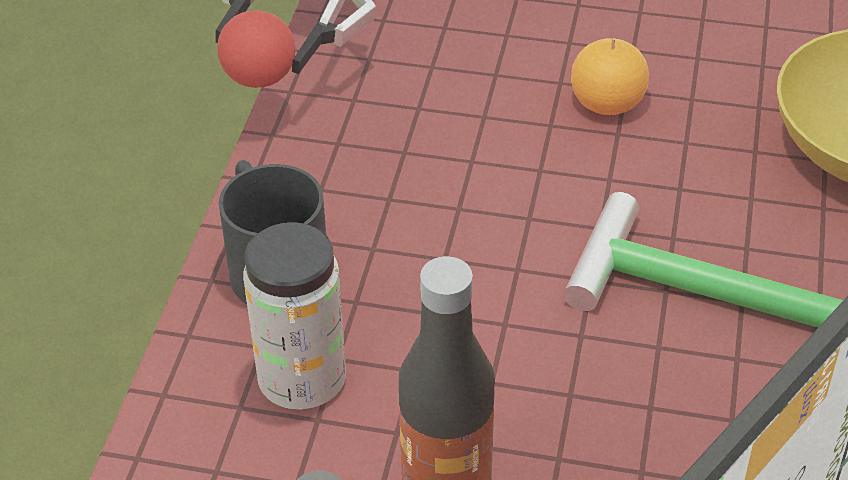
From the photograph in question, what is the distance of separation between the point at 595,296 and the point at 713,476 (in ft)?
2.09

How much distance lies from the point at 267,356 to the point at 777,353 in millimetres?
379

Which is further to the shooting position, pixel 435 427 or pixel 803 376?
pixel 435 427

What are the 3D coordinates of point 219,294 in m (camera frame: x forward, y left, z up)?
(1.191, 0.159, -0.042)

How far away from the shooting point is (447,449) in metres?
0.95

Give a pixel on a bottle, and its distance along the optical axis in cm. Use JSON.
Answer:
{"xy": [446, 384], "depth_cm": 92.2}

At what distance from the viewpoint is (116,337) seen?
6.671ft

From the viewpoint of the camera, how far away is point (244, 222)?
1.20 meters

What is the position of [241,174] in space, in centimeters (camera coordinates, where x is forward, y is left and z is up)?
(116.7, 13.9, 5.0)

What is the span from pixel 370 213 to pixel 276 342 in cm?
22.6

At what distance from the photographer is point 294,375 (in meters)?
1.08

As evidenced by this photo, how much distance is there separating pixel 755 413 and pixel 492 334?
0.62 meters

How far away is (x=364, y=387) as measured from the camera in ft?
3.69

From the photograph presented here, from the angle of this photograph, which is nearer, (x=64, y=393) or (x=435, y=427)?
(x=435, y=427)

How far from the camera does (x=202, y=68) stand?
95.48 inches

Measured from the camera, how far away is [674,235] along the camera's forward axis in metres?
1.23

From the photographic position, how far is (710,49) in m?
1.40

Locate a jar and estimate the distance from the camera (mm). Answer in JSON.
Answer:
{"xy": [295, 315], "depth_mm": 1032}

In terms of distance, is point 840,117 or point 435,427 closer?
point 435,427
